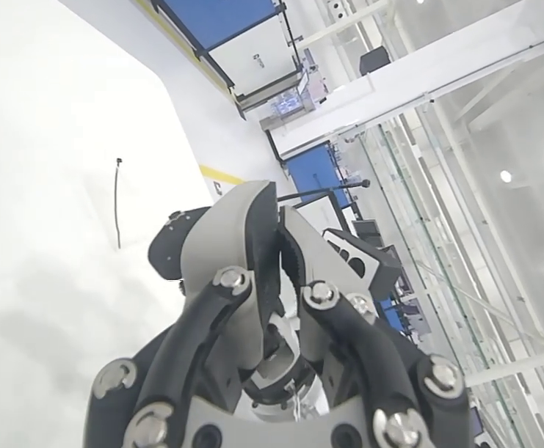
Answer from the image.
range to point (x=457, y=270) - 452.5 cm.
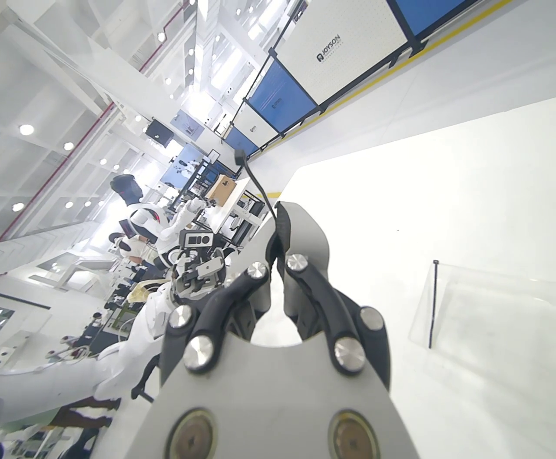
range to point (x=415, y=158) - 38.2 cm.
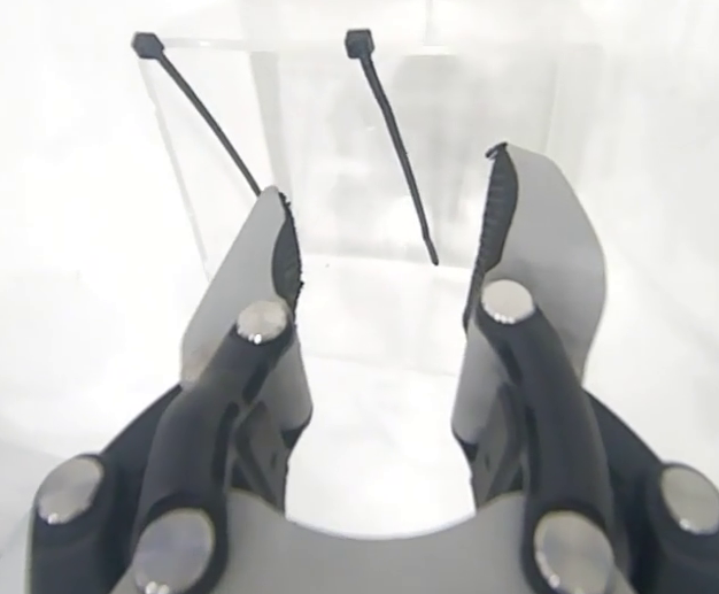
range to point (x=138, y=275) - 22.9 cm.
